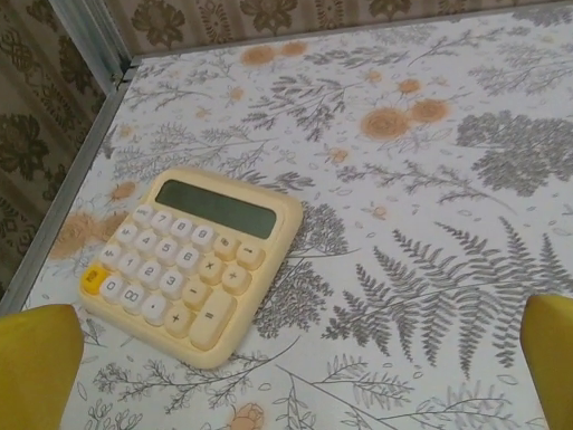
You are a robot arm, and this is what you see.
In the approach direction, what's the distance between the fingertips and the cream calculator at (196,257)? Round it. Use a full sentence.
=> The approach-axis offset between the TCP and the cream calculator at (196,257) is 0.16m.
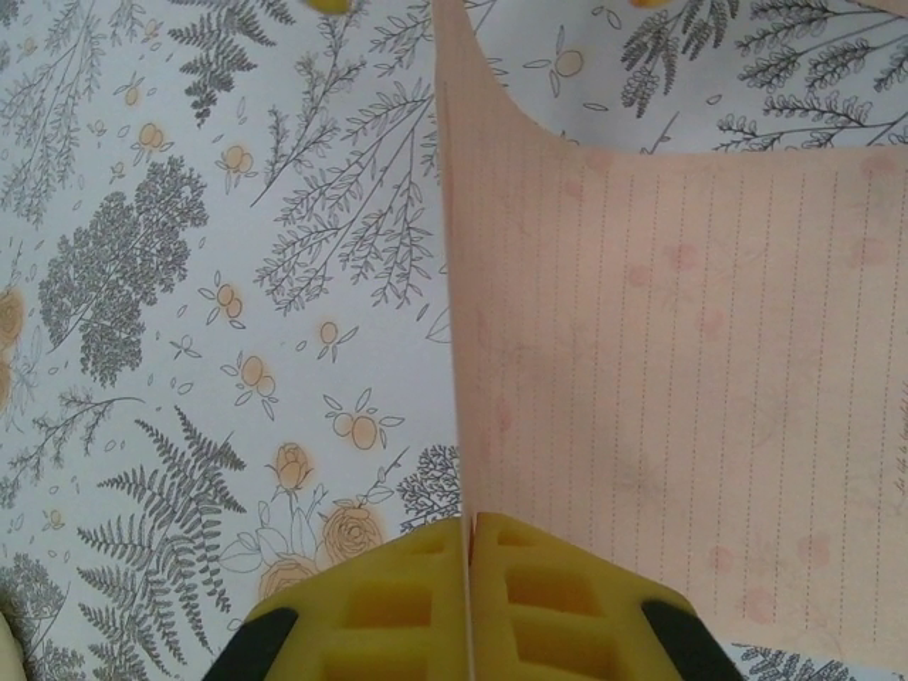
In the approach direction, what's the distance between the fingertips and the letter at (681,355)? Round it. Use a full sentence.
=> The approach-axis offset between the TCP and the letter at (681,355) is 0.08m.
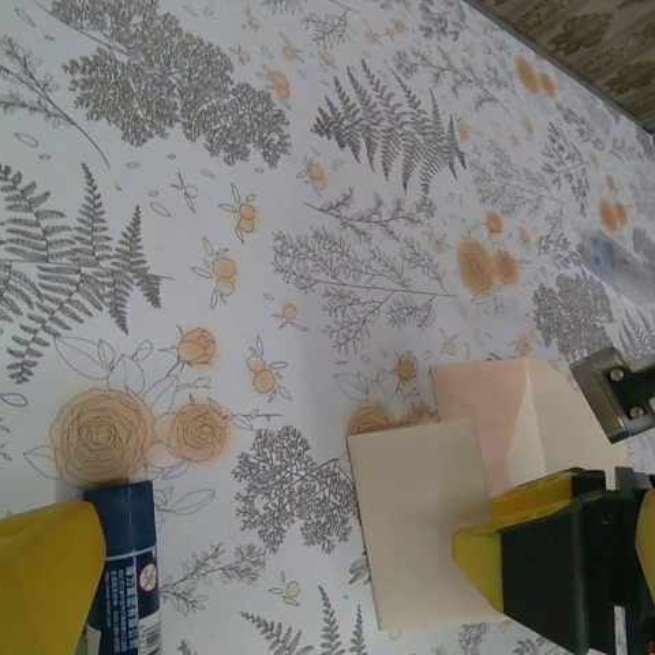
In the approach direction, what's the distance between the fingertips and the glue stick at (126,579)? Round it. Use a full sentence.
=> The approach-axis offset between the TCP and the glue stick at (126,579) is 0.06m.
